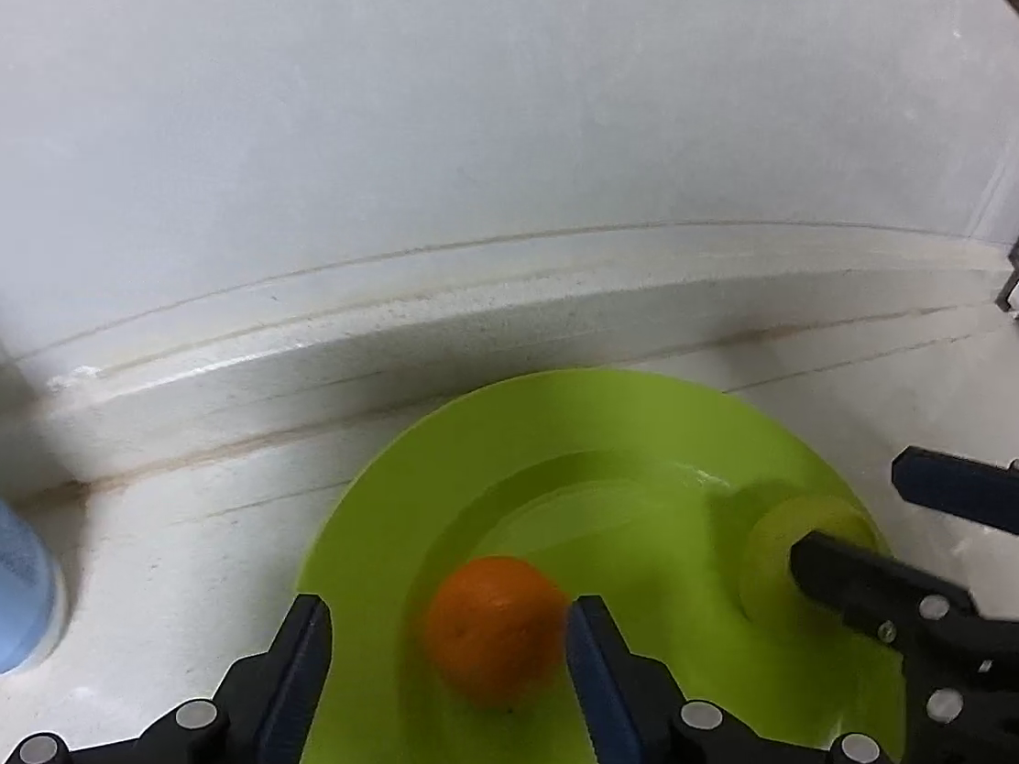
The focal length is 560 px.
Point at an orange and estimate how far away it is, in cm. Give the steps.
Location: (497, 632)
Opposite edges: (436, 591), (557, 672)
Span in the image = √((557 - 436)² + (672 - 591)²) = 146 px
Physical span ≈ 3.9 cm
Depth = focal length · physical span / span in the image = 560 · 3.9 / 146 = 15.0 cm
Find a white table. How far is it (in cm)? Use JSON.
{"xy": [162, 559], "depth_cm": 18.7}
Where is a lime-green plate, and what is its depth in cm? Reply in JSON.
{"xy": [364, 503], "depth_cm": 17.7}
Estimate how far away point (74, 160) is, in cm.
11.6
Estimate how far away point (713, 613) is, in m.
0.174
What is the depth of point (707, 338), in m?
0.250
